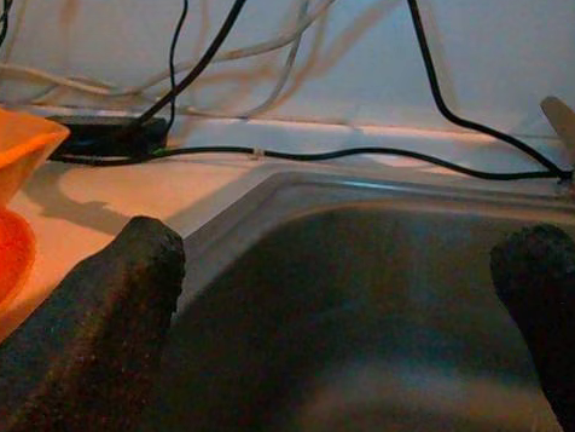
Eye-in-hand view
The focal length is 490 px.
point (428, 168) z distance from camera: 0.447 m
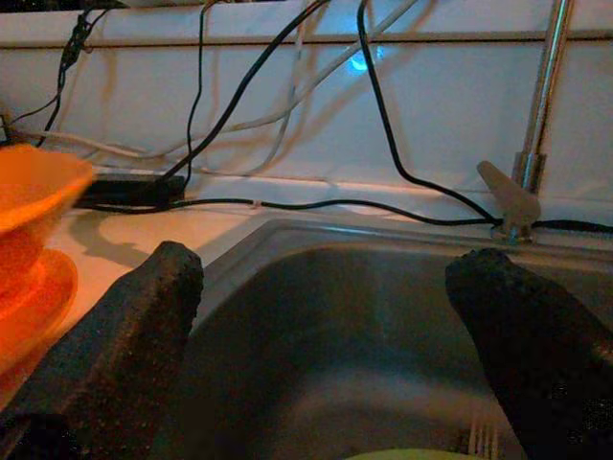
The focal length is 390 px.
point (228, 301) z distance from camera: 0.289 m
